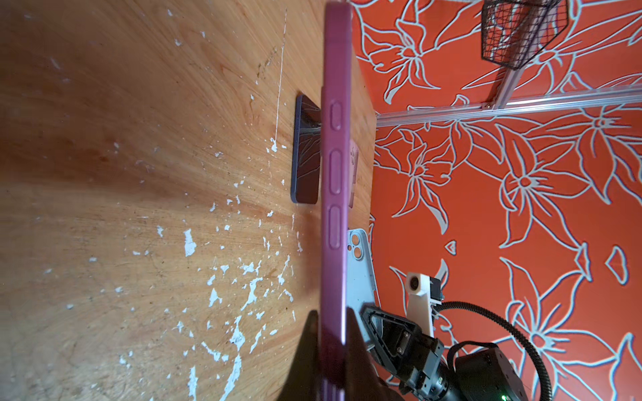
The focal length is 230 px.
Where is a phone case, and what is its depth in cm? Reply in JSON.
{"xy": [337, 29], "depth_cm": 6.1}
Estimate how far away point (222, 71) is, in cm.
20.5
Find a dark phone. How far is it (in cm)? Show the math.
Pixel: (306, 151)
Endpoints: (304, 203), (309, 99)
Size in the image = √((309 − 304)² + (203 − 99)²) = 104 px
Real size ≈ 14.7 cm
Depth = focal length × real size ÷ size in the image = 230 × 14.7 ÷ 104 = 32.5 cm
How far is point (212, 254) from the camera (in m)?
0.198
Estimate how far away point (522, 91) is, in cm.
68.8
